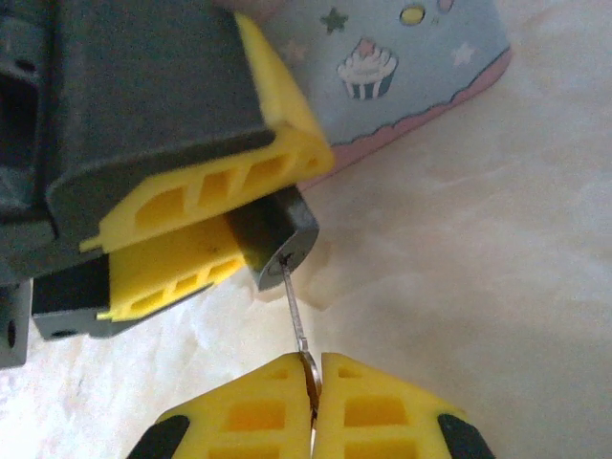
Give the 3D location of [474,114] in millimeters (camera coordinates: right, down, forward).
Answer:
(51, -36, 113)

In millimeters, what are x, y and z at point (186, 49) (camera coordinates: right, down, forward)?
(-22, -33, 67)

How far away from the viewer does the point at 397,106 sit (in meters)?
0.118

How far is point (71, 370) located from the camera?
0.736ft

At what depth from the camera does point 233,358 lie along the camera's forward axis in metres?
0.137

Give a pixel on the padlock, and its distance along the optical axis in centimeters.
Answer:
(279, 234), 9.2 centimeters

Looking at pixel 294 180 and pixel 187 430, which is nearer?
pixel 187 430

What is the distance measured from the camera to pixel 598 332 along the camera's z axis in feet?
0.239

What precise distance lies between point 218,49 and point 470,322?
3.21 inches

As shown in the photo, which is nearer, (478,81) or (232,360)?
(478,81)

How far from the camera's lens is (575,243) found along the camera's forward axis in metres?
0.082

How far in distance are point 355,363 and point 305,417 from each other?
2.2cm

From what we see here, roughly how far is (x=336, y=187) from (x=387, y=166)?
0.070 ft

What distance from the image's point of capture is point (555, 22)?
0.109 meters

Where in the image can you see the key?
(296,316)

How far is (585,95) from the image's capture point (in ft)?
0.308

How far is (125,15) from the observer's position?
0.212ft

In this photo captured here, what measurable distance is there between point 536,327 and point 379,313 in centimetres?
3.9

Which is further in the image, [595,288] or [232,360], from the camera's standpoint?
[232,360]
